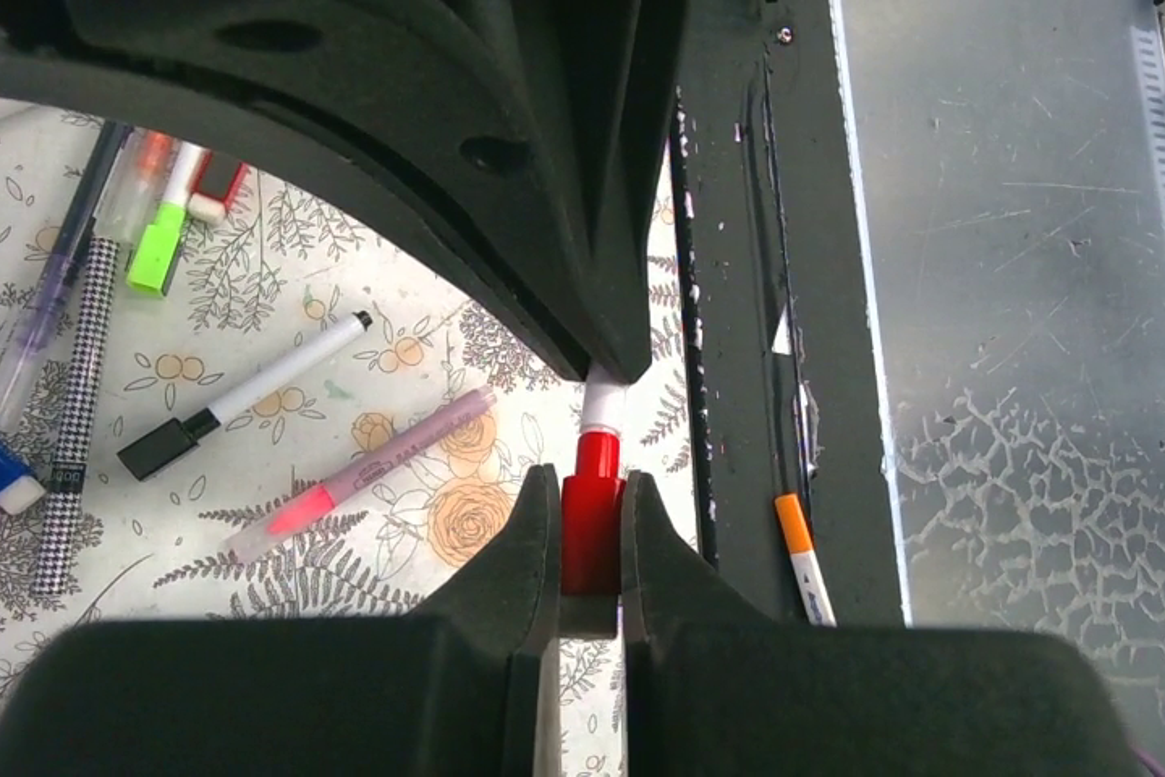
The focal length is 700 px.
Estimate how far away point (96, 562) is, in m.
0.248
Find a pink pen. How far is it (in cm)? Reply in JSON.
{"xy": [314, 502], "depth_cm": 27.2}
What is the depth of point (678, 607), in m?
0.078
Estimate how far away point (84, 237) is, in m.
0.257
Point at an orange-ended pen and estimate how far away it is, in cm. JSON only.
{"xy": [787, 502], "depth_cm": 36.6}
